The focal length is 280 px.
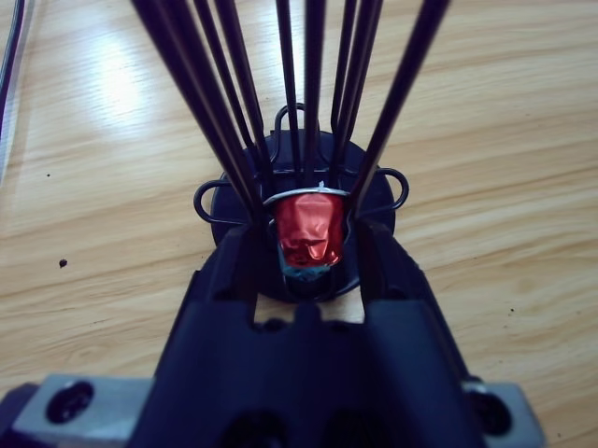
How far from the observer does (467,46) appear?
20.5 centimetres

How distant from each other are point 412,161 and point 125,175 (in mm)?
186

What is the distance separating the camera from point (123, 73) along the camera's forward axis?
19.9 centimetres

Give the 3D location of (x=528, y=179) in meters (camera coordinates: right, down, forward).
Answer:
(0.143, -0.037, 0.177)

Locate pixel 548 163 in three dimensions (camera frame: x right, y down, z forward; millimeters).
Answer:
(159, -48, 180)

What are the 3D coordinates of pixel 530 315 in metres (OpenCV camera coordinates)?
(0.126, 0.045, 0.155)

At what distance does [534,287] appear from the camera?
15.9cm

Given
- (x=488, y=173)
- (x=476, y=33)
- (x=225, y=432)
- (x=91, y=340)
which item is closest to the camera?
(x=225, y=432)

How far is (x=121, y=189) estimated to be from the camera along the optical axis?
17.5 cm

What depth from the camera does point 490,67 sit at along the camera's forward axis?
0.200 metres

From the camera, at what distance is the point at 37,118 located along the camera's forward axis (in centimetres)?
19.0

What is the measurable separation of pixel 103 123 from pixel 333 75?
0.163 m

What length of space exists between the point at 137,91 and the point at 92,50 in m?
0.059

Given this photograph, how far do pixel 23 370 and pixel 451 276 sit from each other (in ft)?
0.812

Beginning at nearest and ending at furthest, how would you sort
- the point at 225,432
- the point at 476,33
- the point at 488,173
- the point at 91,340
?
the point at 225,432 < the point at 91,340 < the point at 488,173 < the point at 476,33

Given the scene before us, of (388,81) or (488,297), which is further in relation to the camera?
(388,81)

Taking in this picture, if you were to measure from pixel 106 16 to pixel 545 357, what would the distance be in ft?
1.262

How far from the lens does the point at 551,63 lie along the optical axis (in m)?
0.201

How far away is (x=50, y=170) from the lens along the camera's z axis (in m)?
0.180

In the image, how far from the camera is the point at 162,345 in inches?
5.95

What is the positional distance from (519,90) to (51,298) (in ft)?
1.094

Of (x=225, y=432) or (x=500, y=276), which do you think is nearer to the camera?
(x=225, y=432)

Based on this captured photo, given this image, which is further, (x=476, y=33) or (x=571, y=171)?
(x=476, y=33)
